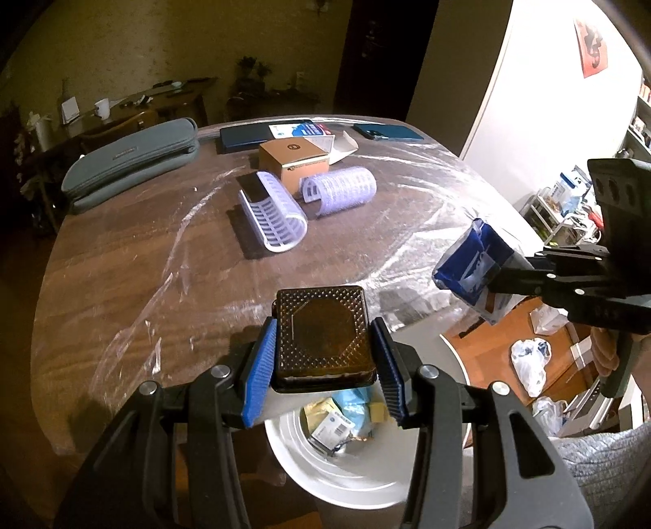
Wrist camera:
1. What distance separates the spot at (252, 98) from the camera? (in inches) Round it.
51 inches
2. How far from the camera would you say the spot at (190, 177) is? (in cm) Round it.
26 centimetres
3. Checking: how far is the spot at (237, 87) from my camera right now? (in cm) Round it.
134 centimetres
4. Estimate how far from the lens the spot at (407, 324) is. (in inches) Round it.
7 inches
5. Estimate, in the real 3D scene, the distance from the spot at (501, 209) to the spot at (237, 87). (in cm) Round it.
176 centimetres
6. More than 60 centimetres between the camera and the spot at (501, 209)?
No
